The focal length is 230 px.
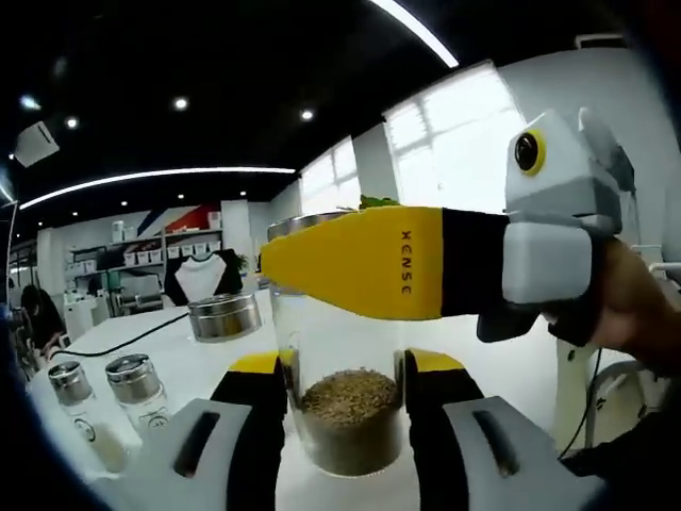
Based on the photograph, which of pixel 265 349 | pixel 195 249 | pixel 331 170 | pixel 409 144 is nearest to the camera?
pixel 265 349

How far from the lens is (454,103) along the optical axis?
1874 millimetres

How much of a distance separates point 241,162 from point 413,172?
3266 mm

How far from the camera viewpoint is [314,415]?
0.07 m

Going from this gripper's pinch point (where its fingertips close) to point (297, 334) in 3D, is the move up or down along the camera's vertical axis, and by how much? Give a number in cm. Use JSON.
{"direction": "up", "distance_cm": 2.0}

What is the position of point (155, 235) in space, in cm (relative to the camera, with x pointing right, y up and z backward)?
(-413.5, 37.1, -350.2)

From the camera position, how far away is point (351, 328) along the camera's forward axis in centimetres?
7.5

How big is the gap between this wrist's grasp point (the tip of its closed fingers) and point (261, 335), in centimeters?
34.5

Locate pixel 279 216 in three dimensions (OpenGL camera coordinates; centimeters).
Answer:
(-164.9, 87.7, -518.5)

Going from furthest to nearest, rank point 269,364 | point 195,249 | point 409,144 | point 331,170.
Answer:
point 195,249 → point 331,170 → point 409,144 → point 269,364

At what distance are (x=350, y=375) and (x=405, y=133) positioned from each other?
114.97 inches

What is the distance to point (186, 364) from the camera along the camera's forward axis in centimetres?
26.0

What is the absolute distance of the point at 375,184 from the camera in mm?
2902

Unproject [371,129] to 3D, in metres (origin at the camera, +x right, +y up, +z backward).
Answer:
(0.338, 1.726, -2.780)

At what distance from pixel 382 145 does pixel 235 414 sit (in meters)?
3.06

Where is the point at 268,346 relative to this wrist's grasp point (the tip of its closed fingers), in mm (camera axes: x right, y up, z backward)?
(-133, -109, -219)

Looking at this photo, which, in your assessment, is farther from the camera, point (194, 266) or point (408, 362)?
point (194, 266)

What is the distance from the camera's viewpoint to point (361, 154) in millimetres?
3006

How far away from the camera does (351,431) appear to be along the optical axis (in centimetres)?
7.1

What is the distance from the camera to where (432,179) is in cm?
231.0

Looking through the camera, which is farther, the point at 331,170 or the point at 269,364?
the point at 331,170

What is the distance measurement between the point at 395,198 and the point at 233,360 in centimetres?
265.0

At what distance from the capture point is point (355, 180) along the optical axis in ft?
10.61

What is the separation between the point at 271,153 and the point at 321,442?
14.553 ft

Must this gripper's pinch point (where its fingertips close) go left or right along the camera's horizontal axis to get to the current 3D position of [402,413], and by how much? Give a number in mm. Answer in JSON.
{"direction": "right", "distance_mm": 28}

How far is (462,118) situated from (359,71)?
4.317 ft

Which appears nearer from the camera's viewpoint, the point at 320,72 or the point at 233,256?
the point at 233,256
